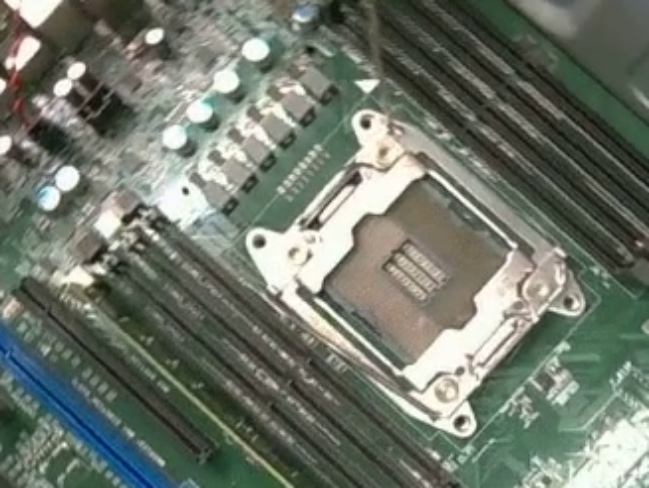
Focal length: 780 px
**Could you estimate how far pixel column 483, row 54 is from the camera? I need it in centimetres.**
27.6 centimetres

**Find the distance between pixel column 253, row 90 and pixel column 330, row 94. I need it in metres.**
0.028 metres

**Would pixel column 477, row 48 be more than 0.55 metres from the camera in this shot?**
no

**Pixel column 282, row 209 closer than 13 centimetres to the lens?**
no

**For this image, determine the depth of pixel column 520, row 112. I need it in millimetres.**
276 millimetres

